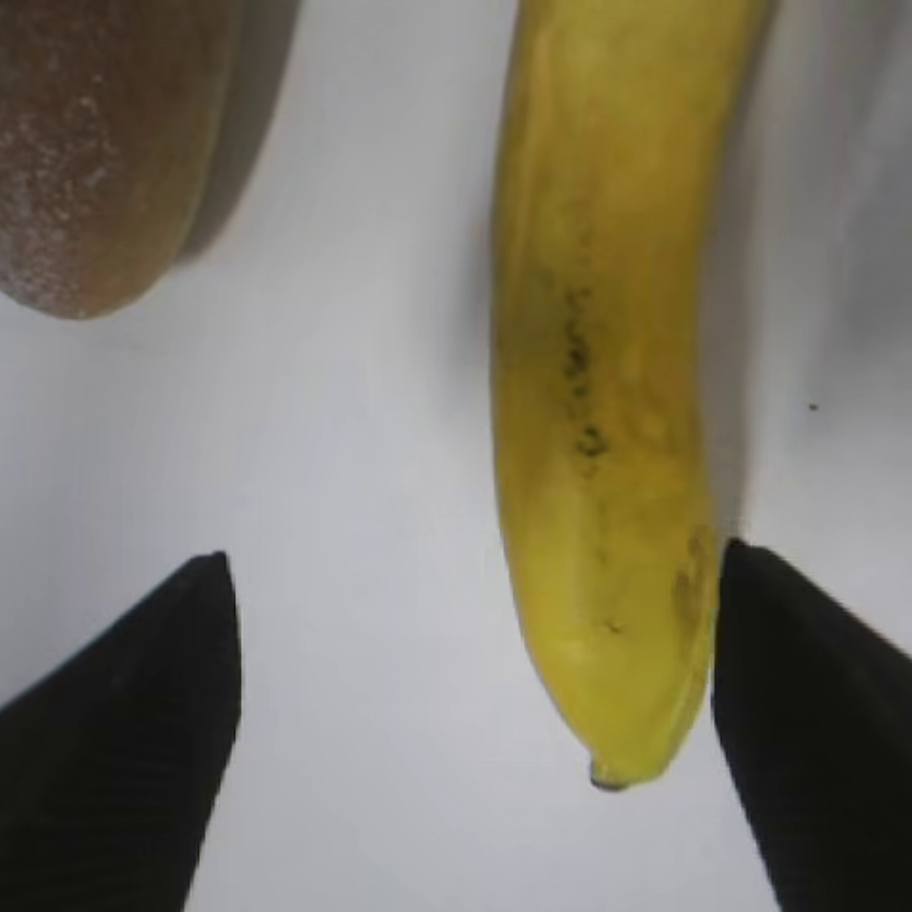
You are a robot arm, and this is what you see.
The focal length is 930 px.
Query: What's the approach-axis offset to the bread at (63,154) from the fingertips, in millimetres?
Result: 50 millimetres from the fingertips.
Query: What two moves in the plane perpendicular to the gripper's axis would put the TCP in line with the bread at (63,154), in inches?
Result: The sideways and vertical offset from the gripper's axis to the bread at (63,154) is 2.4 inches to the left and 2.0 inches up.
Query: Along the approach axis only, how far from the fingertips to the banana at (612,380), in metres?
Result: Looks like 0.028 metres.
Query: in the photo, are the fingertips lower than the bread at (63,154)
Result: Yes.
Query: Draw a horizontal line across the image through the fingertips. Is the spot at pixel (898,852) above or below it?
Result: The spot at pixel (898,852) appears below the fingertips in the image.
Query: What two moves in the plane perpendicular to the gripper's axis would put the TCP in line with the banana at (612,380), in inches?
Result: The gripper should go 0.8 inches to the right and 0.8 inches up.
